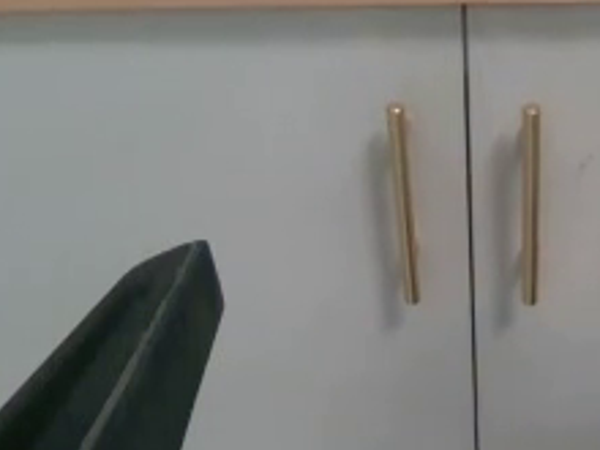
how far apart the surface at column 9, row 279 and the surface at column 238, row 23 About 27.6cm.
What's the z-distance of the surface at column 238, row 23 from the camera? About 53.8cm.
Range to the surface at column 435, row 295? About 62.7cm.
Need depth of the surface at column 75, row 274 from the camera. About 67.4cm.
